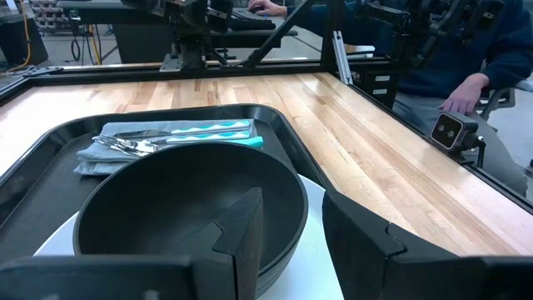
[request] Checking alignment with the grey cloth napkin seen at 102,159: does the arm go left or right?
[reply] left
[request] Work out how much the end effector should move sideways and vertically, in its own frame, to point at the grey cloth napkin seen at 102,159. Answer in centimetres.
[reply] 22.5 to the left, 7.1 down
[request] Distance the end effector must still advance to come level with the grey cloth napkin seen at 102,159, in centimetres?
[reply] 22.4
